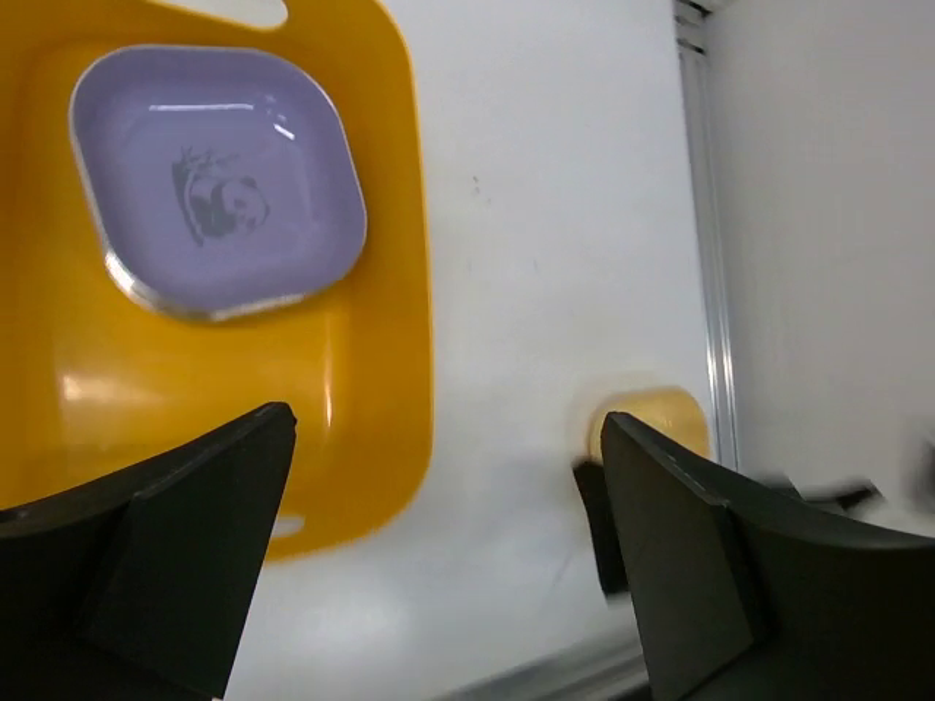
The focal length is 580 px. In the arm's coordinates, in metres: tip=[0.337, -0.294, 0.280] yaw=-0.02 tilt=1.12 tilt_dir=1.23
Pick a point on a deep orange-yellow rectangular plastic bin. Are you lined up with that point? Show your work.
Deep orange-yellow rectangular plastic bin: at (111, 383)
Going straight down, the gripper lands at: (236, 430)
Error right in the picture ≈ -0.072 m
Error up in the picture ≈ 0.027 m
Picture right, in the arm's axes = (cos(yaw), sin(yaw)) = (cos(-0.02), sin(-0.02)) = (1.000, -0.020)
Picture up, in the arm's axes = (-sin(yaw), cos(yaw)) = (0.020, 1.000)
Move = error right × picture right + error up × picture up = -0.072 × (1.000, -0.020) + 0.027 × (0.020, 1.000) = (-0.071, 0.028) m
New position = tip + move = (0.337, -0.294) + (-0.071, 0.028) = (0.266, -0.266) m
Length of the move = √((-0.071)² + 0.028²) = 0.076 m
Lined up (within 0.02 m)? 0.076 ≥ 0.02, so no
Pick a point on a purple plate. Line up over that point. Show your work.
Purple plate: at (222, 183)
Going straight down, the gripper lands at: (236, 430)
Error right in the picture ≈ -0.025 m
Error up in the picture ≈ 0.147 m
Picture right, in the arm's axes = (cos(yaw), sin(yaw)) = (cos(-0.02), sin(-0.02)) = (1.000, -0.020)
Picture up, in the arm's axes = (-sin(yaw), cos(yaw)) = (0.020, 1.000)
Move = error right × picture right + error up × picture up = -0.025 × (1.000, -0.020) + 0.147 × (0.020, 1.000) = (-0.022, 0.147) m
New position = tip + move = (0.337, -0.294) + (-0.022, 0.147) = (0.315, -0.147) m
Length of the move = √((-0.022)² + 0.147²) = 0.149 m
Lined up to begin with (within 0.02 m)? 0.149 ≥ 0.02, so no
